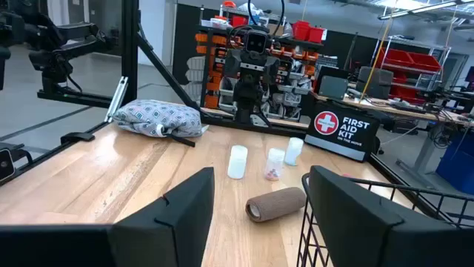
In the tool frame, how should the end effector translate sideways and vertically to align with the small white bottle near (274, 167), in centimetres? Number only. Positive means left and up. (-6.3, -17.9)
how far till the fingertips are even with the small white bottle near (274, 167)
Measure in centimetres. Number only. 33.8
